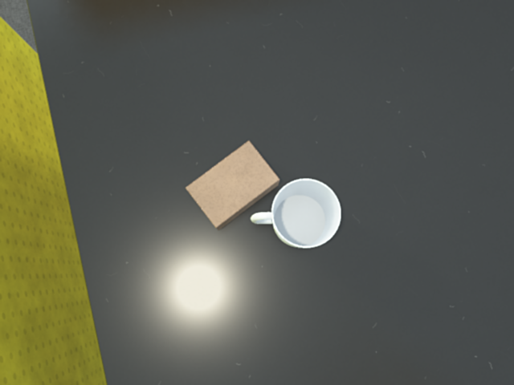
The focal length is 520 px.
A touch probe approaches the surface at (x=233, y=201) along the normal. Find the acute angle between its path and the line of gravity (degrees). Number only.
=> 0
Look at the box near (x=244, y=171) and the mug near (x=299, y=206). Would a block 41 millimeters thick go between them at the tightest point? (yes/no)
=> No
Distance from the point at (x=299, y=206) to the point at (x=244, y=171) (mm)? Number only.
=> 107
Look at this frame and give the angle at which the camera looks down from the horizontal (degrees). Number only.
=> 81
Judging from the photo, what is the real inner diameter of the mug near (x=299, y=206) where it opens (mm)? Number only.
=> 90
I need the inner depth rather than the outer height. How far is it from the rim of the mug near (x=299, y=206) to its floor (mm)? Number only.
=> 105
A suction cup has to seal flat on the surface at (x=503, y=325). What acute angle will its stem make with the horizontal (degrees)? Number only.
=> 90
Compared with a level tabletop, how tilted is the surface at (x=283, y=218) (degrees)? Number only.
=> 0
